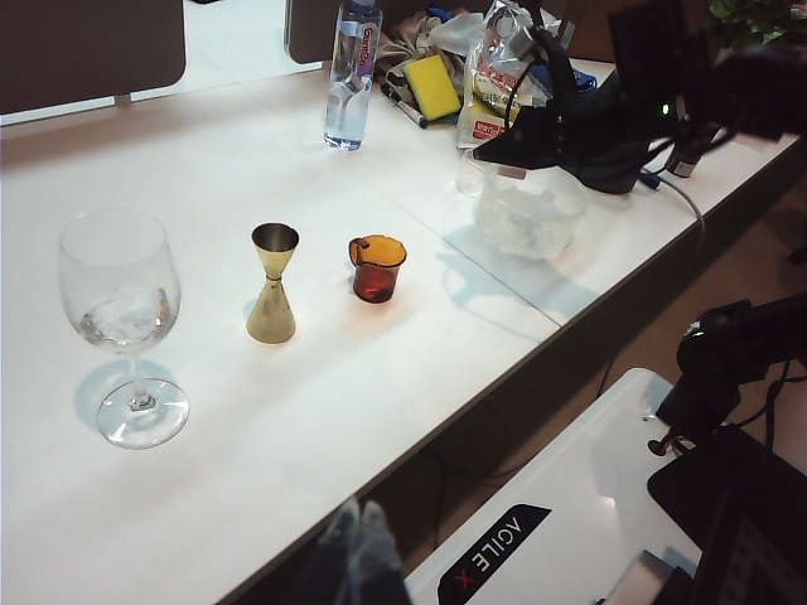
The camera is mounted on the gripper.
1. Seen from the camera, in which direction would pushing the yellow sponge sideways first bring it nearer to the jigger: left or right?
left
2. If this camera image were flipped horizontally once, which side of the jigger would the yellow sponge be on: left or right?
left
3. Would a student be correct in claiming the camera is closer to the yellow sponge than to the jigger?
no
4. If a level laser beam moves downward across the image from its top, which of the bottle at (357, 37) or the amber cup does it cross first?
the bottle
